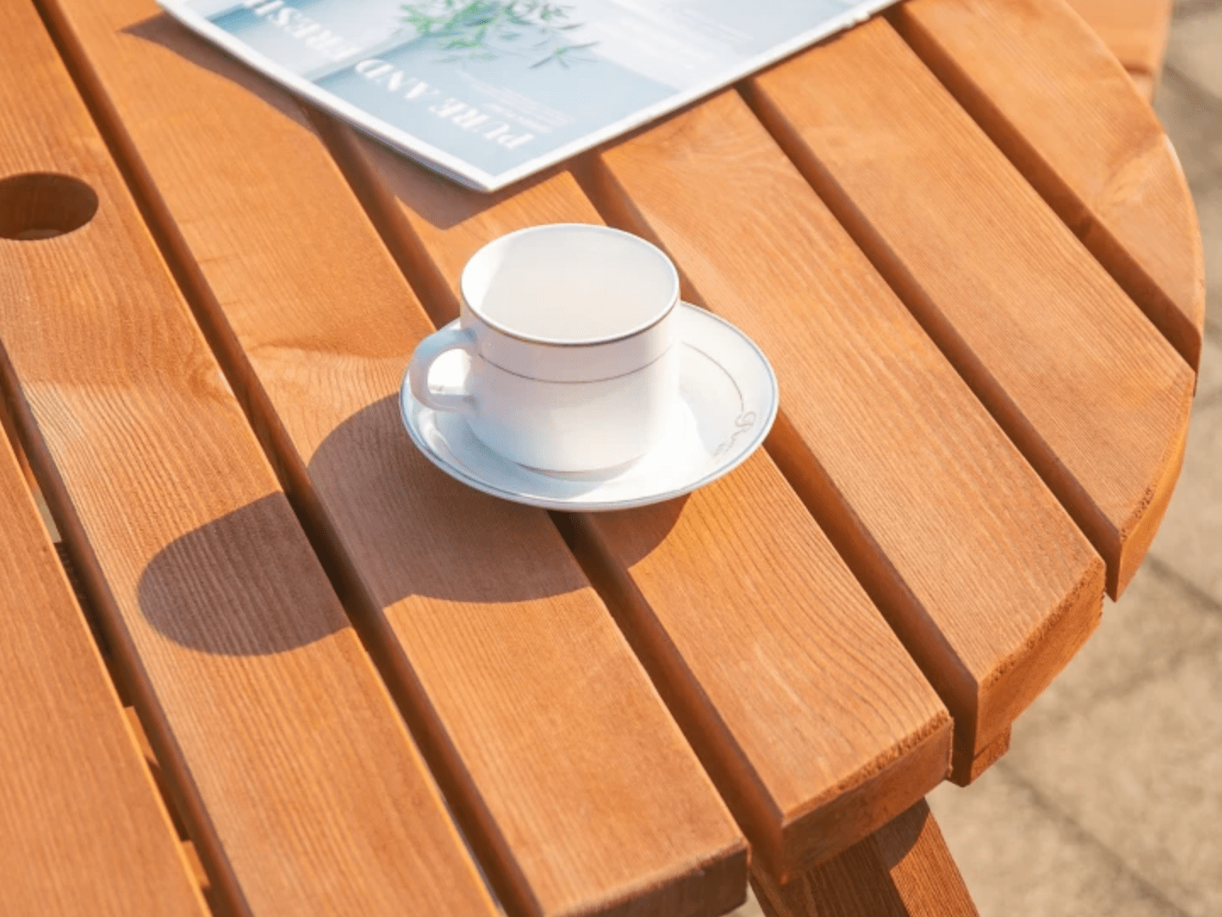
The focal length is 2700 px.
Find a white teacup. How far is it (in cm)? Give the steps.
Pixel: (563, 348)
Edges: (468, 421), (671, 264)
Size in pixels = √((671 - 468)² + (421 - 264)²) = 257 px
Real size ≈ 9.1 cm
Distance from the camera = focal length × real size / size in pixels = 2700 × 9.1 / 257 = 95.6 cm
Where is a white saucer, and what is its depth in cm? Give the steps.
Pixel: (662, 471)
Edges: (445, 471), (776, 396)
Size in pixels = √((776 - 445)² + (471 - 396)²) = 339 px
Real size ≈ 12.2 cm
Distance from the camera = focal length × real size / size in pixels = 2700 × 12.2 / 339 = 97.2 cm
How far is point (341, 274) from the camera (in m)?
1.052
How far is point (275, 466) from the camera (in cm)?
98.9
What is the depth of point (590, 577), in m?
0.961
